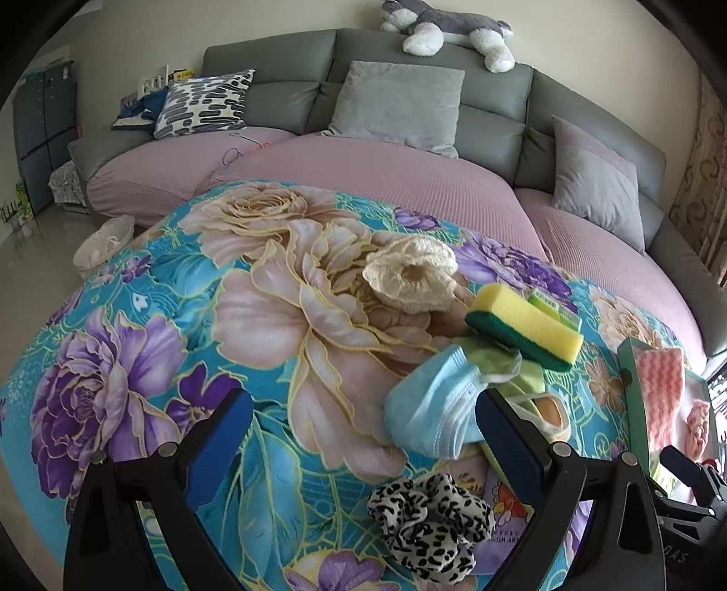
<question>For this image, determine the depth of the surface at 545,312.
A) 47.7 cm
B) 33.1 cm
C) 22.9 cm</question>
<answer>C</answer>
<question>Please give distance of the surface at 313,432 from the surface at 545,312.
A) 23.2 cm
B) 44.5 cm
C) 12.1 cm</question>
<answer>A</answer>
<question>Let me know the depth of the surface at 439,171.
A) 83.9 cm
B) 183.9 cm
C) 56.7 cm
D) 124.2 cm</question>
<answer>C</answer>
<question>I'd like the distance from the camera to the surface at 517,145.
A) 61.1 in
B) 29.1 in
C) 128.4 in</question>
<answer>B</answer>
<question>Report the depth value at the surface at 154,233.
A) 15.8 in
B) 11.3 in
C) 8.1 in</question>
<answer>B</answer>
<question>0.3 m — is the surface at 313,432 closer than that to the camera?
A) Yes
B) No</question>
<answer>A</answer>
